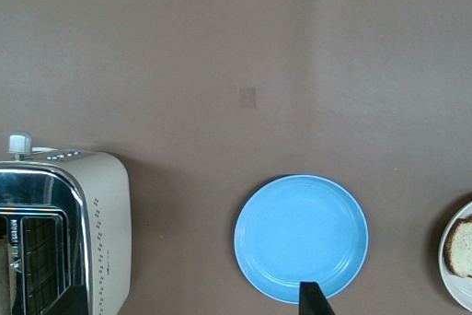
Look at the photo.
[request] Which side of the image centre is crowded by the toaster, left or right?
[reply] Left
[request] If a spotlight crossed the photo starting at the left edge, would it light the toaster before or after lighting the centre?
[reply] Before
